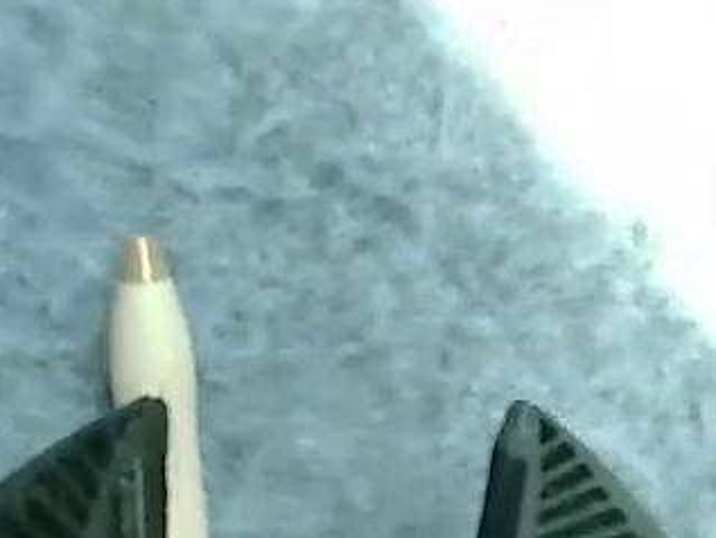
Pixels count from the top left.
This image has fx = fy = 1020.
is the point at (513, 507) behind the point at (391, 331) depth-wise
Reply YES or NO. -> NO
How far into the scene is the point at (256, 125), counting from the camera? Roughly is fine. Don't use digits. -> five inches
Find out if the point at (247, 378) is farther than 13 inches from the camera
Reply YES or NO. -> NO
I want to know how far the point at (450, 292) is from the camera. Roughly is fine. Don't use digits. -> five inches
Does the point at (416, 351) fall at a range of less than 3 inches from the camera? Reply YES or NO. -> NO
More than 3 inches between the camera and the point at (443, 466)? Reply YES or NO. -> YES
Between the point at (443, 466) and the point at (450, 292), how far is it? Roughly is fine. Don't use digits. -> one inch
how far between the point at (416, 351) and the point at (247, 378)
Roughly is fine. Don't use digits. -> one inch
